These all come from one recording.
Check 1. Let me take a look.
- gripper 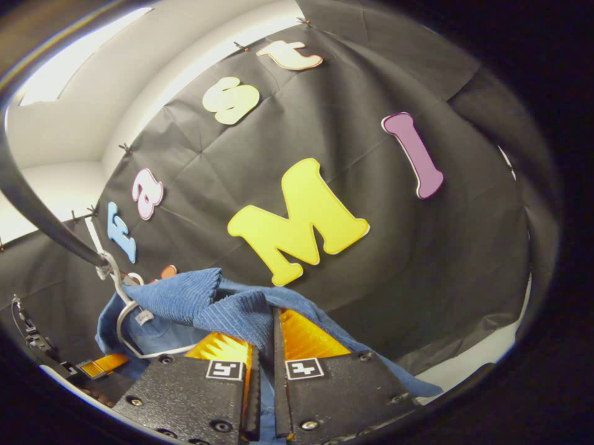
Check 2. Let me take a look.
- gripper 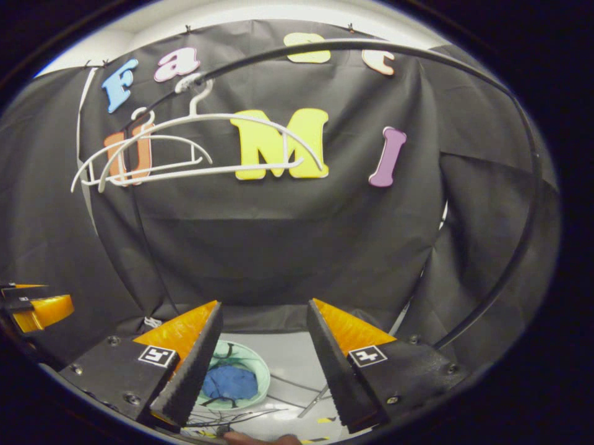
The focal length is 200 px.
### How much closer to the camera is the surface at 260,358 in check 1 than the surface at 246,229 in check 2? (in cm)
68.5 centimetres.

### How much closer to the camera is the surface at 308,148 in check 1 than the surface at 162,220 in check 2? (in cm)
16.8 centimetres.

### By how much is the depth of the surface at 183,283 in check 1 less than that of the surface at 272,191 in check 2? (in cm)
57.4 centimetres.

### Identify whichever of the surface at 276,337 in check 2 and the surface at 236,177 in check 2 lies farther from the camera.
The surface at 276,337 in check 2.

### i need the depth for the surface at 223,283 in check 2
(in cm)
About 87.9 centimetres.

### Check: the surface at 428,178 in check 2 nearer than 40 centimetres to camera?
No.

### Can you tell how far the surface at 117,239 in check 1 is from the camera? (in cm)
About 70.9 centimetres.

